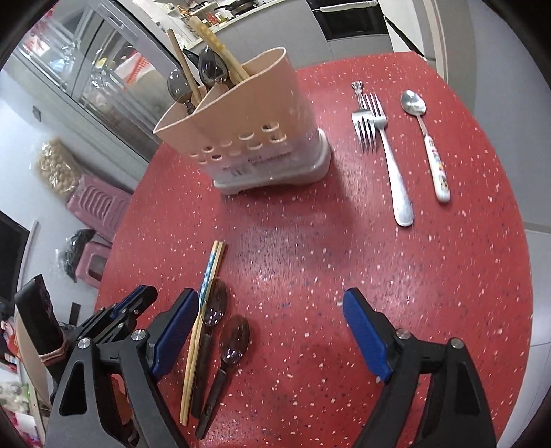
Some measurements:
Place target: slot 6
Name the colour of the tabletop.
The tabletop is red with pale speckles.
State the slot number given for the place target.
The place target is slot 6.
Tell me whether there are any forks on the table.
Yes, there are forks on the table.
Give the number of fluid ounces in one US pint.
16 fluid ounces
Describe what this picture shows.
Black robot gripper parts reach over a speckled table where spoons, forks and chopsticks lie near a utensil holder with more utensils in it.
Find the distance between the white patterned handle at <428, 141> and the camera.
0.159 metres
